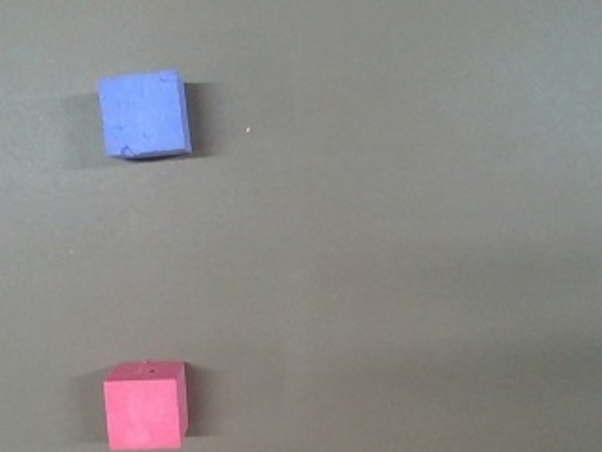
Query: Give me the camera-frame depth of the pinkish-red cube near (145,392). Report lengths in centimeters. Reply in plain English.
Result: Relative to the camera, the pinkish-red cube near (145,392) sits at a depth of 59.5 cm.
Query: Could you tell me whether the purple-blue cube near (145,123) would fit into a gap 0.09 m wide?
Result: Yes.
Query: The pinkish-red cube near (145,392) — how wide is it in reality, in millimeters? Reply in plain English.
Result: Measured across, the pinkish-red cube near (145,392) comes to 65 mm.
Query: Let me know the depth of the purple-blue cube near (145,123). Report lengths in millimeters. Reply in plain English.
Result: From the viewpoint of this photo, the purple-blue cube near (145,123) is 559 mm away.
